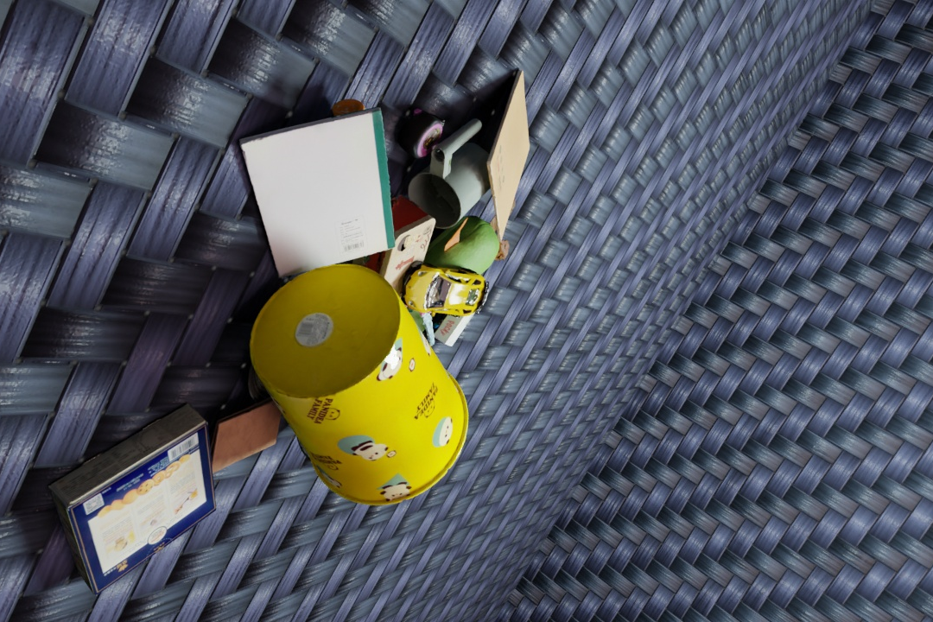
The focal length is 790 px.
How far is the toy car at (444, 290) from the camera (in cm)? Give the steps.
Opposite edges: (403, 286), (486, 297)
Actual size ≈ 11.7 cm
Apparent size = √((486 − 403)² + (297 − 286)²) = 84 px
Distance from the camera = focal length × actual size ÷ apparent size = 790 × 11.7 ÷ 84 = 110.0 cm
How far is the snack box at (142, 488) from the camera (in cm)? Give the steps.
Opposite edges: (66, 538), (209, 443)
Actual size ≈ 20.6 cm
Apparent size = √((209 − 66)² + (538 − 443)²) = 172 px
Distance from the camera = focal length × actual size ÷ apparent size = 790 × 20.6 ÷ 172 = 94.6 cm
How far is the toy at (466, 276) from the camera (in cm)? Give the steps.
Opposite edges: (490, 222), (415, 319)
Actual size ≈ 18.6 cm
Apparent size = √((490 − 415)² + (319 − 222)²) = 123 px
Distance from the camera = focal length × actual size ÷ apparent size = 790 × 18.6 ÷ 123 = 119.5 cm
